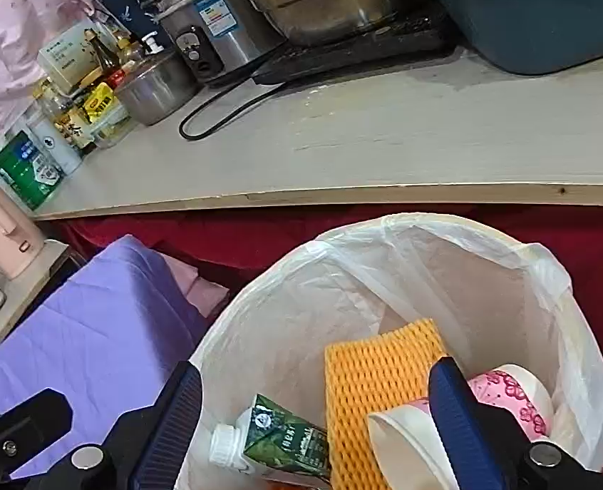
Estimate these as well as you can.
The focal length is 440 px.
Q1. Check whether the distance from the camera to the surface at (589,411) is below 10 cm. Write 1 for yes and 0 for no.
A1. 0

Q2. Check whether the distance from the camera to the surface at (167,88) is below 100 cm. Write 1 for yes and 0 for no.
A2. 1

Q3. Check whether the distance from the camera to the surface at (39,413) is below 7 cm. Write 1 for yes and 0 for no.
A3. 0

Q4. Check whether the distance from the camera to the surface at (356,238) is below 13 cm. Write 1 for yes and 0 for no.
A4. 0

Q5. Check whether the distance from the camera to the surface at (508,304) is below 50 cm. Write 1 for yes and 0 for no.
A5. 1

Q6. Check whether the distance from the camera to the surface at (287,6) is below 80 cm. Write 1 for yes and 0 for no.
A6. 1

